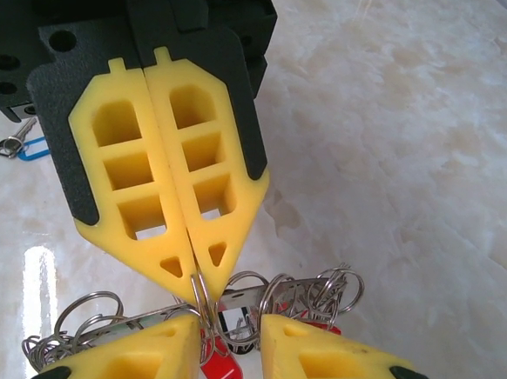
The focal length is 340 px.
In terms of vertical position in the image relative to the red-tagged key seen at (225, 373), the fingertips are further up.
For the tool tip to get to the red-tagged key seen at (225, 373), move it 0.1 in left, 5.3 in down and 3.6 in forward.
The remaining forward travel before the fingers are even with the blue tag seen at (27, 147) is 9.7 in.
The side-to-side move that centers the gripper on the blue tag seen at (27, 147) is 7.5 in left.
